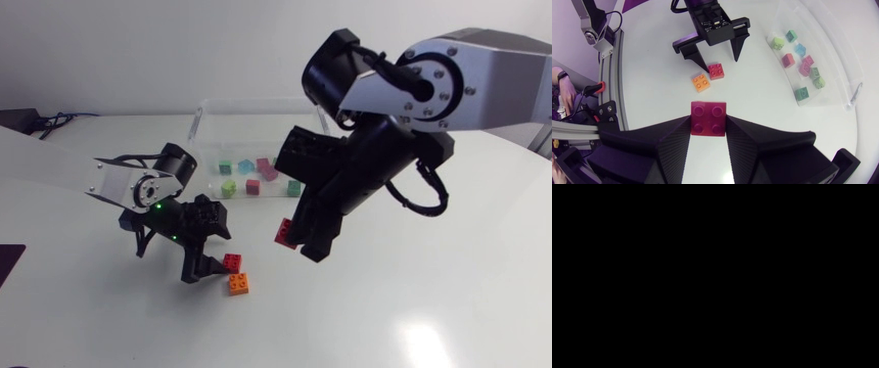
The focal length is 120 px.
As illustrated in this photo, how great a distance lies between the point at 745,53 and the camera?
32.0 centimetres

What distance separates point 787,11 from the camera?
18.7cm

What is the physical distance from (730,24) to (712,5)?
0.192 ft

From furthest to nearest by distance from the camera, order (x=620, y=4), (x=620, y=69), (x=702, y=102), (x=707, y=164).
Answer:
(x=620, y=4) > (x=620, y=69) > (x=707, y=164) > (x=702, y=102)

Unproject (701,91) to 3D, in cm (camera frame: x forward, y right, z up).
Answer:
(28.0, -3.2, 0.2)

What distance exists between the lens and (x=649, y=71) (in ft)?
0.981

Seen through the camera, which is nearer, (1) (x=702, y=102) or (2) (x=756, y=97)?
(1) (x=702, y=102)

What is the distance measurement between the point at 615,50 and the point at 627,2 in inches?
14.92

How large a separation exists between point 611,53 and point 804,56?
518 millimetres

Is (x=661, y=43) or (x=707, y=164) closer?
(x=707, y=164)

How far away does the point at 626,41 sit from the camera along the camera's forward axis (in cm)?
32.2

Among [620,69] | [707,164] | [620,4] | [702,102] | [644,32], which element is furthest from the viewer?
[620,4]

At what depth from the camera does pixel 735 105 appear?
28.6cm

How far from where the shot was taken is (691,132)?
10.1 centimetres

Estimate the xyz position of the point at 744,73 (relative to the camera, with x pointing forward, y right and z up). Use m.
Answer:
(0.306, 0.072, 0.046)

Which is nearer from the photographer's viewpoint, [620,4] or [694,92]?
[694,92]

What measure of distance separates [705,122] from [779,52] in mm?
303

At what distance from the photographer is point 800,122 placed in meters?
0.280

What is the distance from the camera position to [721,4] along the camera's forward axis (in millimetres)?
367

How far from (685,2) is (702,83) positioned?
0.575 feet

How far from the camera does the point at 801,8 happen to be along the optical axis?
0.229 metres

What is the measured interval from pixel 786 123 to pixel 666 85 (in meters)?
0.326

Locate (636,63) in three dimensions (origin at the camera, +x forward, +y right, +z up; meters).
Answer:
(0.304, -0.234, 0.082)
